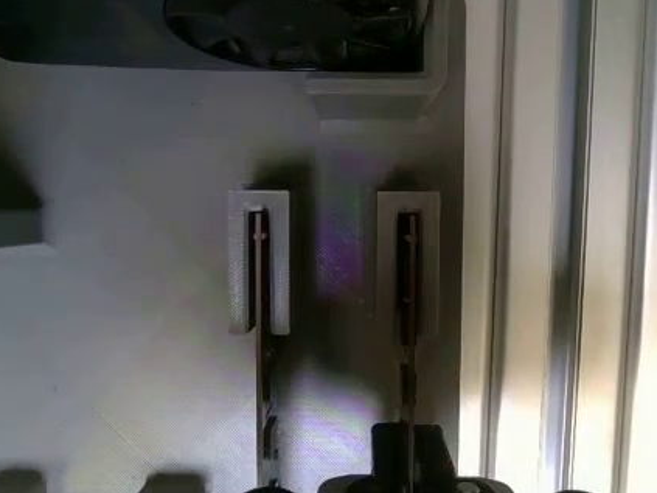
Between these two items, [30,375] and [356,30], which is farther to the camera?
[30,375]

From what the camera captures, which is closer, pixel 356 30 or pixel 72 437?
pixel 356 30

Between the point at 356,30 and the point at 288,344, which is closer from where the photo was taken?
the point at 356,30

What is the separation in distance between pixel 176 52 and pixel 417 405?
0.113m

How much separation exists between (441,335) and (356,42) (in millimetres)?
83

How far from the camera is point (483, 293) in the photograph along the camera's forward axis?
17.1 cm

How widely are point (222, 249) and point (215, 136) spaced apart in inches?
1.21

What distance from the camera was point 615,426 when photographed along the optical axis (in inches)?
6.80

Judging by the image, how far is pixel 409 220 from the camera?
0.152m

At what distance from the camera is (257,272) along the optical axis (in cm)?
14.8

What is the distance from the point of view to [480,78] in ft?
0.546

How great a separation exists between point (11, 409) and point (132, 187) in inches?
2.87

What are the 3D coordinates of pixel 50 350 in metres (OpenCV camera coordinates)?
(-0.078, 0.029, 0.176)

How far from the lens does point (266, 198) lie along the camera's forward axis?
0.149 metres

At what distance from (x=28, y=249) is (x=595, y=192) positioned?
158 millimetres

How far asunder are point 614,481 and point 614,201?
0.082 meters

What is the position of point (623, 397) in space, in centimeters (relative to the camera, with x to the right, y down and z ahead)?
(8.6, 4.4, 17.2)

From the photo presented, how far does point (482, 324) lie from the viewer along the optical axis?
17.2 centimetres

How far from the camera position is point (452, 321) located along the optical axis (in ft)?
0.559

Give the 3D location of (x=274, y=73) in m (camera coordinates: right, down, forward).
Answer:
(-0.014, -0.046, 0.166)

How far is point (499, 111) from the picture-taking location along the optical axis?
0.167 metres
